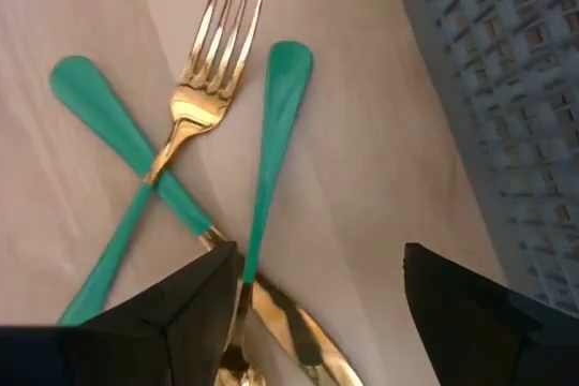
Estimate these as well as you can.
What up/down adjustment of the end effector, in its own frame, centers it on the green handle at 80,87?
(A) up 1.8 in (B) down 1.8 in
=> (A) up 1.8 in
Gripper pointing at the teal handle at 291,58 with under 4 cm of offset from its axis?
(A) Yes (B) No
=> (B) No
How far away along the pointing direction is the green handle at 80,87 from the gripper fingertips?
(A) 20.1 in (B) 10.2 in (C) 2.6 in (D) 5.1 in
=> (C) 2.6 in
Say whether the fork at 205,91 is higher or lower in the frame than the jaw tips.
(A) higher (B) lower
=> (A) higher
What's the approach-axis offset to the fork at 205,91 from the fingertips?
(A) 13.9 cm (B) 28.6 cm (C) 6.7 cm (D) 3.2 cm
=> (C) 6.7 cm
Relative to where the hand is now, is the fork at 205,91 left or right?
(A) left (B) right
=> (A) left
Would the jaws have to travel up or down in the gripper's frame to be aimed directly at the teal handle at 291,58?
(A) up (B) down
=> (A) up
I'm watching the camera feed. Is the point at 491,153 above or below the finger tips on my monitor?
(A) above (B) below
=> (A) above
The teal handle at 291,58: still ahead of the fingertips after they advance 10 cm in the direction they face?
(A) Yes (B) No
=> (B) No
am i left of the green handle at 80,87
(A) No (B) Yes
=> (A) No
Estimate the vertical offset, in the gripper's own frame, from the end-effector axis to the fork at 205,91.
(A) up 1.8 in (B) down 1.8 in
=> (A) up 1.8 in
